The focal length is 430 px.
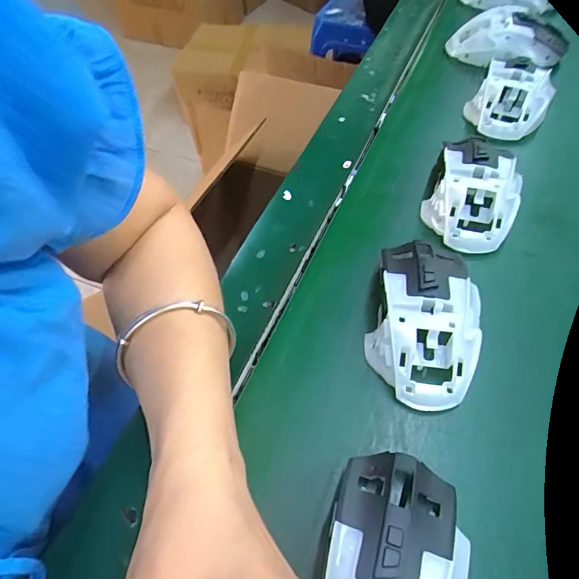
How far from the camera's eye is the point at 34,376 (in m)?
0.177

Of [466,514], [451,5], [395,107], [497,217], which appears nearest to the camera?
[466,514]

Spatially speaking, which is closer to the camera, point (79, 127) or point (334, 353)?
point (79, 127)

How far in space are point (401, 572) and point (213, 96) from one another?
1.445 metres

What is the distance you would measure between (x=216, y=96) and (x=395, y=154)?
1167mm

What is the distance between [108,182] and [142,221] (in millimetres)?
60

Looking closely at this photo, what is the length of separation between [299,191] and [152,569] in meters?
0.286

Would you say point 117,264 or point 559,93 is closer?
point 117,264

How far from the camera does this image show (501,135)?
381mm

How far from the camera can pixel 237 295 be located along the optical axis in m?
0.308

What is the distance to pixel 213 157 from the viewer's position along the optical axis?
3.692ft

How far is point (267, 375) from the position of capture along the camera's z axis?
0.271m

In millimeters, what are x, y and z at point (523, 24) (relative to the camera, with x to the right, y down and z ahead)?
(231, -261, 426)

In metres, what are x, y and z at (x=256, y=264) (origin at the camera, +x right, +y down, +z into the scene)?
(-0.025, -0.019, 0.322)

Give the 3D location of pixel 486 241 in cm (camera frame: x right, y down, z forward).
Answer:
(14.1, -3.4, 30.9)

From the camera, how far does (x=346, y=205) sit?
35.5 cm

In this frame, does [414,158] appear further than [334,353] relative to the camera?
Yes

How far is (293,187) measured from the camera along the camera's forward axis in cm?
36.3

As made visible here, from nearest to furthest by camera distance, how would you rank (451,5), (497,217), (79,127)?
(79,127)
(497,217)
(451,5)

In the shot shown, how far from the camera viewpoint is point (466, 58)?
17.80 inches

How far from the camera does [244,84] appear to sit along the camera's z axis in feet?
2.855

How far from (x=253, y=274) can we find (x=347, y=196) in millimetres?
110

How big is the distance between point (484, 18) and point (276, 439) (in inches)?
18.37
